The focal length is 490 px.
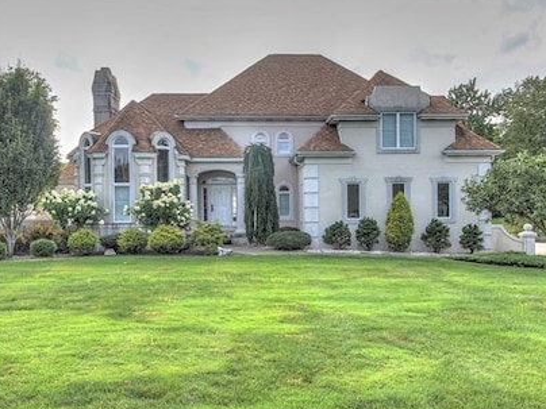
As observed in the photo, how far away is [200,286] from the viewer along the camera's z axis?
32.8ft

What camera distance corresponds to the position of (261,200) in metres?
20.2

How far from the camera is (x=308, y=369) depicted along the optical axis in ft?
16.2

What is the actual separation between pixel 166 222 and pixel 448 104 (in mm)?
12833

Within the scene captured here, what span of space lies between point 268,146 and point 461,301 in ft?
50.6

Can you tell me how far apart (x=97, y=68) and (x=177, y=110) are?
5272mm

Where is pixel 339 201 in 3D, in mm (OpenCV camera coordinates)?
(2762, -104, 20172)

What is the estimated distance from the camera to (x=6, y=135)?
16786mm

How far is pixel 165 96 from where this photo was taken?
26663 millimetres

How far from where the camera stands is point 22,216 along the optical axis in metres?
17.5

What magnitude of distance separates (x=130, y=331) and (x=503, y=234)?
18.1 metres

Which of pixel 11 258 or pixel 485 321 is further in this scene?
pixel 11 258

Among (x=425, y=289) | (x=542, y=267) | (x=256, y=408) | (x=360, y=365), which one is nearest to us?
(x=256, y=408)

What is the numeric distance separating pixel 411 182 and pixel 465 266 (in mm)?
6611

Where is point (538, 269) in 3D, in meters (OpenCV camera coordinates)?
(7.71, 1.89, 14.10)

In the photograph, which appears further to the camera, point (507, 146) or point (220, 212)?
point (507, 146)

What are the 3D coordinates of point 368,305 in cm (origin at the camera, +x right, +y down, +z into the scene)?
(159, 170, 812)

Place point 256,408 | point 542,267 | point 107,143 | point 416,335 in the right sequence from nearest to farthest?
point 256,408, point 416,335, point 542,267, point 107,143

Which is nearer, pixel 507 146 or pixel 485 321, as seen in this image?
pixel 485 321

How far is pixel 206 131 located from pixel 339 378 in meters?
19.9

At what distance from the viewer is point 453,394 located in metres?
4.29

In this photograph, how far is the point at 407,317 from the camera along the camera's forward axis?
7204mm

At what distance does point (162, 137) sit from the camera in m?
20.6
